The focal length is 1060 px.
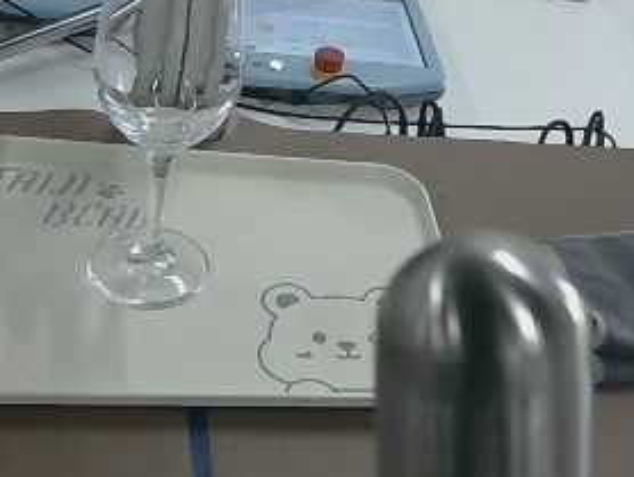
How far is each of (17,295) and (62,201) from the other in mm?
89

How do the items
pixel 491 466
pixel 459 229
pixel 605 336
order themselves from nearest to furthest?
pixel 491 466, pixel 605 336, pixel 459 229

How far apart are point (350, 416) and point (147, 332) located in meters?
0.12

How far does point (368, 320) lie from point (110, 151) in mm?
217

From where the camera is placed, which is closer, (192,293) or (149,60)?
(149,60)

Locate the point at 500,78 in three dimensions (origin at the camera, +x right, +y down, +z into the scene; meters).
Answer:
(0.198, -0.172, 1.124)

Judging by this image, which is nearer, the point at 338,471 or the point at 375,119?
the point at 338,471

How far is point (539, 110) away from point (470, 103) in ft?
0.25

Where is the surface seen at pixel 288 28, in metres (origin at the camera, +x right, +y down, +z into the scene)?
(-0.029, -0.215, 1.079)

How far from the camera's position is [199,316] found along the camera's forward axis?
0.61 metres

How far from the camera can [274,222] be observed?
2.275 feet

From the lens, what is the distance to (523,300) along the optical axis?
0.320 feet

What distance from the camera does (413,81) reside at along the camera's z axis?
3.396 ft

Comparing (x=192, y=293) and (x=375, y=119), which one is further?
(x=375, y=119)

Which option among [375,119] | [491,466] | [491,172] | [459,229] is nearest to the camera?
[491,466]

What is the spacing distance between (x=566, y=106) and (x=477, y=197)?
38.8 centimetres

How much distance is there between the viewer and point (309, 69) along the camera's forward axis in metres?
1.01

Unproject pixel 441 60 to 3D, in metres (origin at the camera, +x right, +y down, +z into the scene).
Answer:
(0.134, -0.192, 1.130)

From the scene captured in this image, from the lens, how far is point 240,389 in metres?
0.57

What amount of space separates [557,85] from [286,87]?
1.073ft

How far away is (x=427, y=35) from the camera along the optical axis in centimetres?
111.3

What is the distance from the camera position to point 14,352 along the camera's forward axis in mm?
570

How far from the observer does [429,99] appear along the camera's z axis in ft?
3.40
